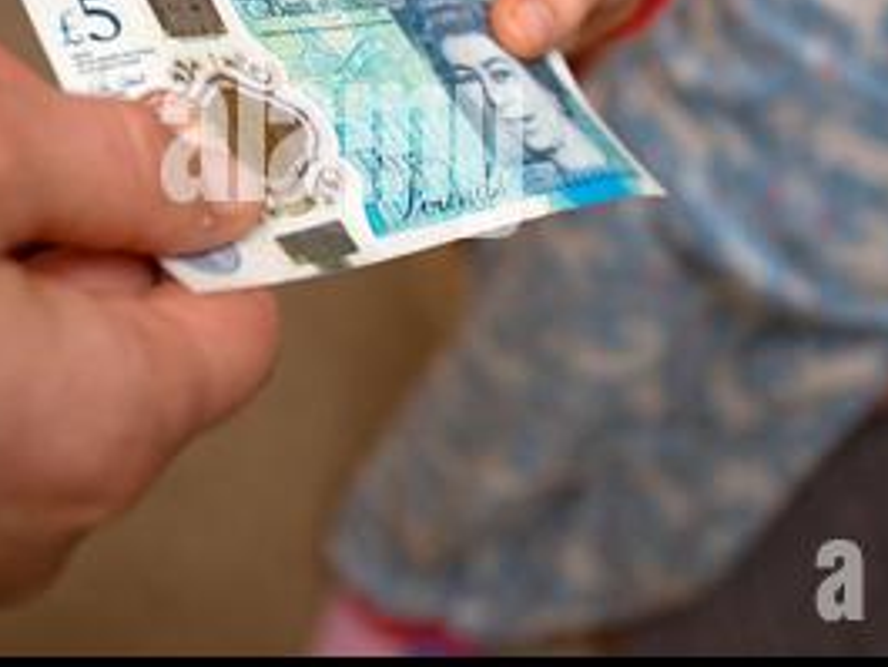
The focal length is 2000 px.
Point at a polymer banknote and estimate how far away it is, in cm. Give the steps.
Position in the image: (333, 105)
Opposite edges: (31, 18), (655, 186)
Apparent span = √((655 - 31)² + (186 - 18)²) = 646 px
Real span ≈ 12.2 cm
Distance = focal length · real span / apparent span = 2000 · 12.2 / 646 = 37.8 cm
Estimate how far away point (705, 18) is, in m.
0.525
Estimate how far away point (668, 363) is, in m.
0.562
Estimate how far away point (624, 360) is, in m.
0.561
